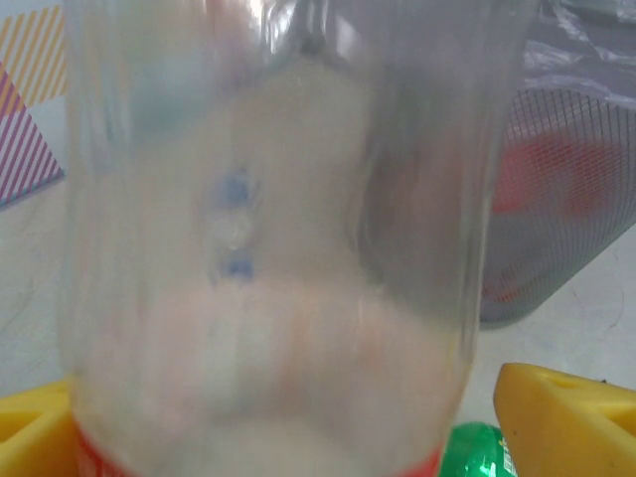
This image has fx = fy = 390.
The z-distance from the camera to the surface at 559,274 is 30 centimetres.
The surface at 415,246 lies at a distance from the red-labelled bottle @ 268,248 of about 12 centimetres.
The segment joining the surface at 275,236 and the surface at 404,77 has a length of 16 centimetres.
